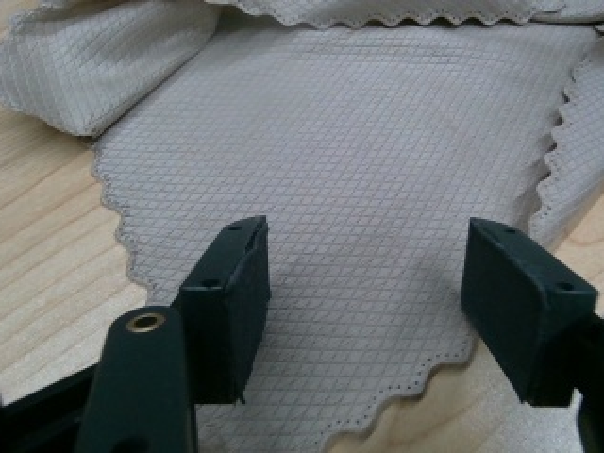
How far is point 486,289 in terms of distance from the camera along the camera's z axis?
7.9cm

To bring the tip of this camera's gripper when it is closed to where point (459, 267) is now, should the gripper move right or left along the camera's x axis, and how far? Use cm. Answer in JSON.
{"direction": "right", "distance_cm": 2.2}

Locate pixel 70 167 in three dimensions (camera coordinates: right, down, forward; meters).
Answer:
(-0.074, -0.019, 0.136)

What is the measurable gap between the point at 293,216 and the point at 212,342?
4.9 cm

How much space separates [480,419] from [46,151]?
15.1 cm

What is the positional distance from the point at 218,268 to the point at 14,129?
11.9 cm

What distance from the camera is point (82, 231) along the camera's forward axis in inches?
4.86

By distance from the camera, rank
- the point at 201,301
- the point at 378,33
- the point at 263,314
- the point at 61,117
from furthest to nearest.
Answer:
the point at 378,33 → the point at 61,117 → the point at 263,314 → the point at 201,301

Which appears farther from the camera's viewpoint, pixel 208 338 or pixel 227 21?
pixel 227 21

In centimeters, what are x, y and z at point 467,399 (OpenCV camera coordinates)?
(3.9, 4.0, 9.3)

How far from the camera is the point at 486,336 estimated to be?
80mm

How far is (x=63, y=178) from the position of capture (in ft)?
0.440

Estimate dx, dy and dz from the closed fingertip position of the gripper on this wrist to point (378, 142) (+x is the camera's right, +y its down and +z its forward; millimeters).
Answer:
(7, -33, 12)

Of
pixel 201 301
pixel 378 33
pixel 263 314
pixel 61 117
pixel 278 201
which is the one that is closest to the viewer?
pixel 201 301

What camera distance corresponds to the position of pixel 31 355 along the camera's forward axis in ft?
0.345

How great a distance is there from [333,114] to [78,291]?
0.303 ft

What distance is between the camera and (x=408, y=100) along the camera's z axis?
0.455ft

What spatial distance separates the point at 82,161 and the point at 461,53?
14.1 cm

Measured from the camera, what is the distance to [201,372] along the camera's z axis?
69mm

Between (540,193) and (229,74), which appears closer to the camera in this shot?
(540,193)

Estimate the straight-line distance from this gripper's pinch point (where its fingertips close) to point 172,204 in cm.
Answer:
5.4

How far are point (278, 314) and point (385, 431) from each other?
3.6cm

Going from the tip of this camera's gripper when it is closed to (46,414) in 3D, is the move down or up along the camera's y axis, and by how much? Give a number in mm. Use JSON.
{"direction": "down", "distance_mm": 19}

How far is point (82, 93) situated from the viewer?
0.140 metres

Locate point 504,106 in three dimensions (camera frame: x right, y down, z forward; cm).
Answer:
(6.9, -4.1, 13.5)

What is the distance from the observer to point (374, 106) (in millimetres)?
137

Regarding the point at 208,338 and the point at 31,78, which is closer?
the point at 208,338
